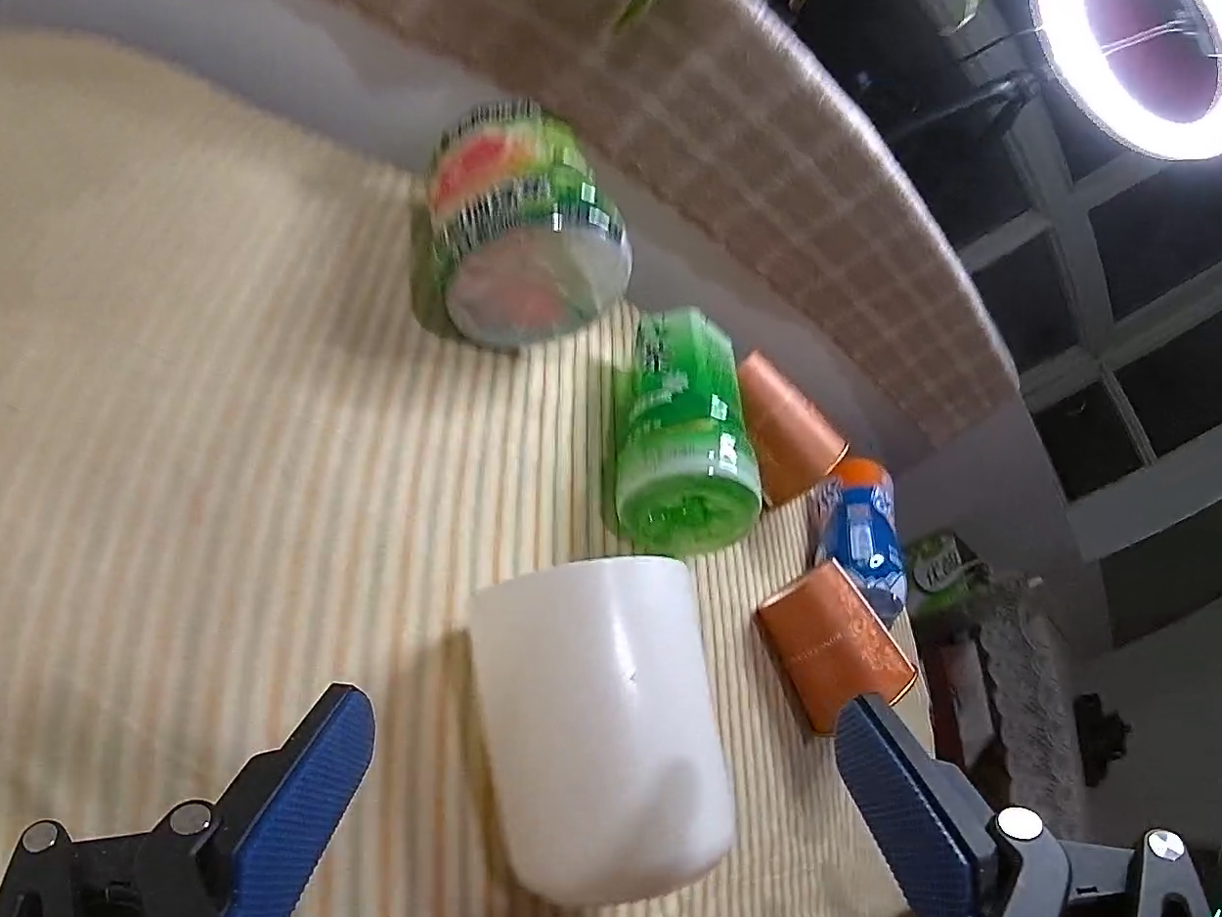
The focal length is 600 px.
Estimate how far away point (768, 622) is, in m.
0.33
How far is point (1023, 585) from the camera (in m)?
1.02
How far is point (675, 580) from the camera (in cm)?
17.8
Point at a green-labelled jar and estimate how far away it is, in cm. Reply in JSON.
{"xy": [685, 482], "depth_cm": 25.1}
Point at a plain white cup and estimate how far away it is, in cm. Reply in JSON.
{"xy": [588, 659], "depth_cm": 15.8}
